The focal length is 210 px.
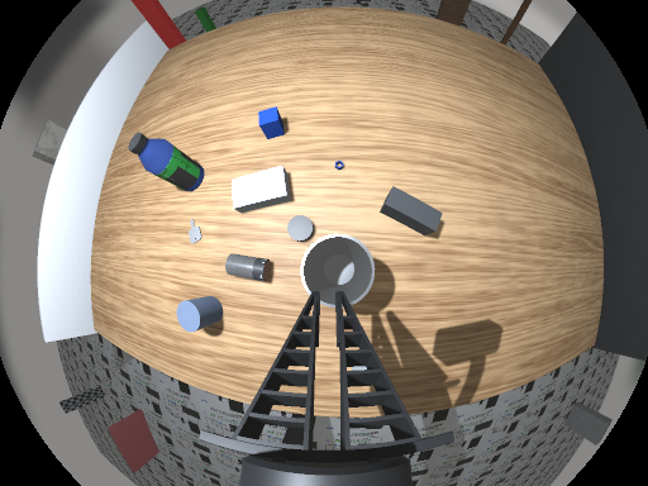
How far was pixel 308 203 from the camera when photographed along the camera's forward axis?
32.1 centimetres

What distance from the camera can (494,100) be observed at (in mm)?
316

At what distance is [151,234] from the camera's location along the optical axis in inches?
13.54

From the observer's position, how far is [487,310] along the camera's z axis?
277 mm

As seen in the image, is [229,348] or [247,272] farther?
[229,348]

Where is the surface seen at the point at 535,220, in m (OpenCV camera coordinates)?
(0.434, -0.045, 0.282)

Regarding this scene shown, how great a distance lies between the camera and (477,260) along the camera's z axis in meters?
0.288

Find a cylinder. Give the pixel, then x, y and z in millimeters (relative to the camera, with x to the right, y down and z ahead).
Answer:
(199, 313), at (-173, 98, 251)

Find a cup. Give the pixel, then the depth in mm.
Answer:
[338,268], 302 mm

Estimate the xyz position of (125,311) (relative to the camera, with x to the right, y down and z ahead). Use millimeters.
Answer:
(-471, 164, 333)

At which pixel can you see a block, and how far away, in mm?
[410, 211], 264 mm

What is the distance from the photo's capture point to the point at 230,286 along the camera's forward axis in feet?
1.040

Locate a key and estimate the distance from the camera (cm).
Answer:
(194,233), 33.0 cm

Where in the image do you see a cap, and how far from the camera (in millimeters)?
(300, 228), 305 millimeters

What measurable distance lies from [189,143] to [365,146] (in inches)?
14.26

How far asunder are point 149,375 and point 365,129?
6.200 ft

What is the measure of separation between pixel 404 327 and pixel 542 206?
0.404 metres

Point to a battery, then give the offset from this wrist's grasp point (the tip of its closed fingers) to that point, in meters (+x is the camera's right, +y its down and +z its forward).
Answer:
(248, 267), offset (-0.108, 0.000, 0.142)

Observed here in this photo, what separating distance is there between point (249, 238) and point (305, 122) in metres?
0.226

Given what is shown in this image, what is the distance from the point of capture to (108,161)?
0.393 meters

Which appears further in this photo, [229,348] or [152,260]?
[152,260]

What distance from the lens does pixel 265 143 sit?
0.340 m

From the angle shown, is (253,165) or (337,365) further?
(253,165)
